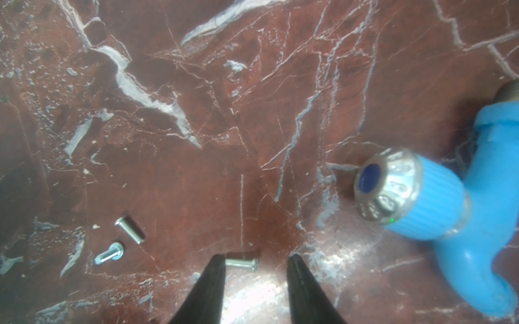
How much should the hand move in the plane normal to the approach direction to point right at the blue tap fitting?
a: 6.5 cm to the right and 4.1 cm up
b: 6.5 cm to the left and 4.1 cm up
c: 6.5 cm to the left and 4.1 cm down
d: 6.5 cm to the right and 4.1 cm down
a
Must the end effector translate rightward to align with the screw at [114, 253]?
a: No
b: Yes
a
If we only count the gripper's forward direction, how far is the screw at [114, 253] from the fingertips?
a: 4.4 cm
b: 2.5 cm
b
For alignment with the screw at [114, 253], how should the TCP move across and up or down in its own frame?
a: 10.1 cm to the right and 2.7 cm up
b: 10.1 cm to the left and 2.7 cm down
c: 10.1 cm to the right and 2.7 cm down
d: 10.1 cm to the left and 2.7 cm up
b
